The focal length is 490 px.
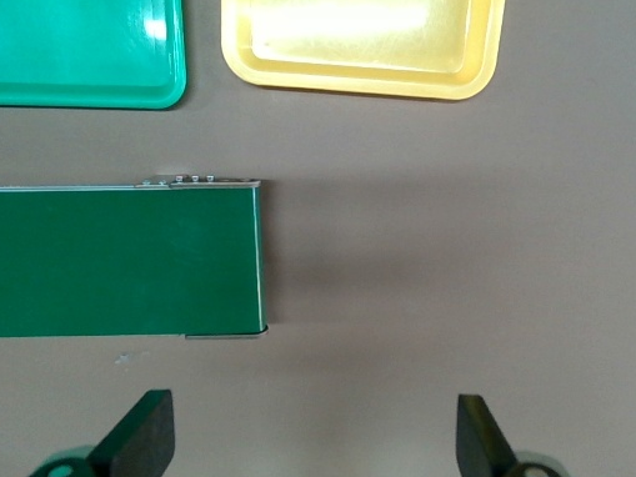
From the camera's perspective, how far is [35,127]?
51.5 cm

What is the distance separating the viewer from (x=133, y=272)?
48.2cm

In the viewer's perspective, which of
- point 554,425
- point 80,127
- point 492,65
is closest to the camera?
point 492,65

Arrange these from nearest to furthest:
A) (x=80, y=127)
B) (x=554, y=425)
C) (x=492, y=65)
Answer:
1. (x=492, y=65)
2. (x=80, y=127)
3. (x=554, y=425)

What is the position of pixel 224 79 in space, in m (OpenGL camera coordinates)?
(-0.095, 0.162, -0.495)

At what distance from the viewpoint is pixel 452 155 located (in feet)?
1.672

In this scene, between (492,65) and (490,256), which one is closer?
(492,65)

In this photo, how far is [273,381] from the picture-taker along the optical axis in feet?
1.950

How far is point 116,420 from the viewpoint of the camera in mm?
615

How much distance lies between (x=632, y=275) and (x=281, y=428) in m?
0.465

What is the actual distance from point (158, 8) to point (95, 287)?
280 millimetres

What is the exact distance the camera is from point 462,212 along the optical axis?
528 mm

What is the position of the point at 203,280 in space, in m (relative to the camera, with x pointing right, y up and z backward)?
(-0.112, -0.041, -0.484)

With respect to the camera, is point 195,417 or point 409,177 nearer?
point 409,177

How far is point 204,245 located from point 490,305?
33.2 cm

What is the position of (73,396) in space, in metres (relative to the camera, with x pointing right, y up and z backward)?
(-0.296, -0.191, -0.607)

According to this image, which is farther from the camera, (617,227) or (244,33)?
(617,227)

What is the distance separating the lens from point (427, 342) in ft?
1.887

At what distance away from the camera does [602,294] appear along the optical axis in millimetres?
551

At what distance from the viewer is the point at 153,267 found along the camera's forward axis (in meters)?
0.481

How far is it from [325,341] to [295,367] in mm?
50

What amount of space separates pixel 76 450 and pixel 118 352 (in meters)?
0.152

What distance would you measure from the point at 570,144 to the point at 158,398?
50.2 cm
